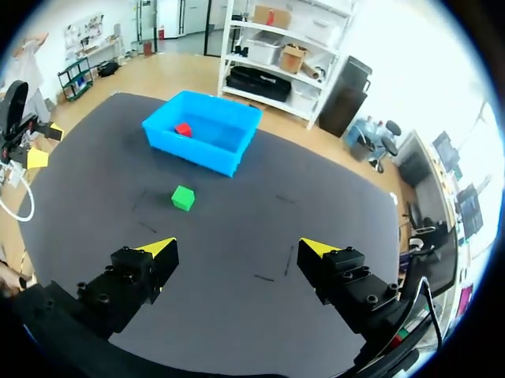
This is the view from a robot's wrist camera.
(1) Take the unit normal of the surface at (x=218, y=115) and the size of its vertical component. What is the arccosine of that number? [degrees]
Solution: 83 deg
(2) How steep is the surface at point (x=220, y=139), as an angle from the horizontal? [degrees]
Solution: 1 deg
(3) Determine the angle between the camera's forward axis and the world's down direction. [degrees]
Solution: 33 deg
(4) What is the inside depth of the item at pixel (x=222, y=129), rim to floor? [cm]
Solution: 6.9 cm
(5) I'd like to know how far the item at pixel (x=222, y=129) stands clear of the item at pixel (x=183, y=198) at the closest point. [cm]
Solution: 6.5 cm
